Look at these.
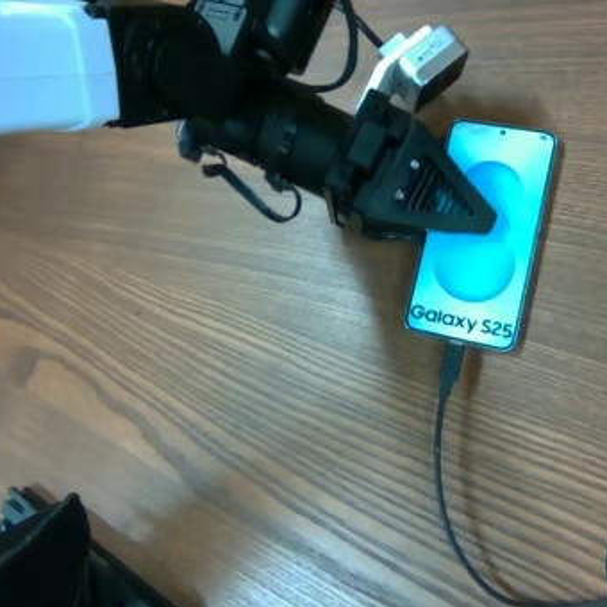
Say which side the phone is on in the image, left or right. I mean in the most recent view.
right
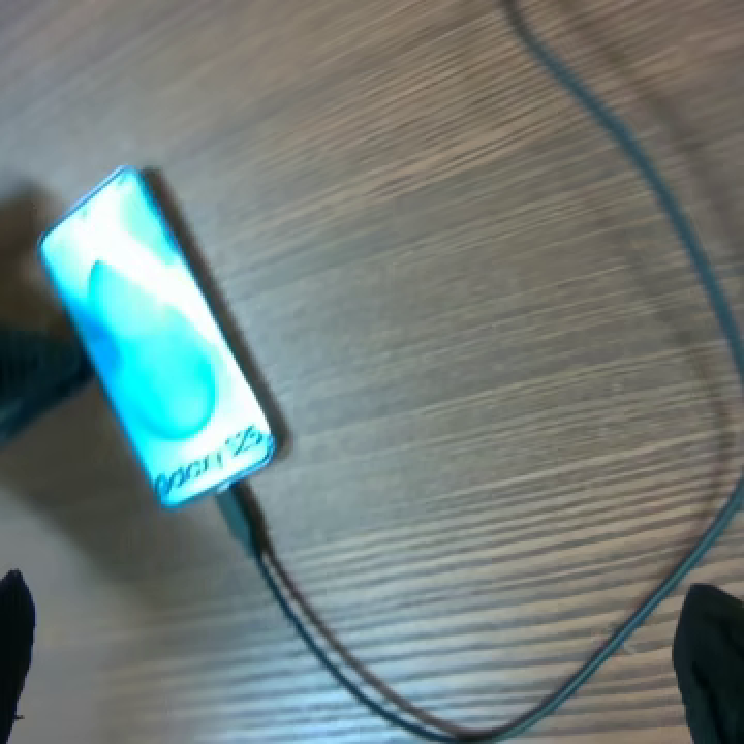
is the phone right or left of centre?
left
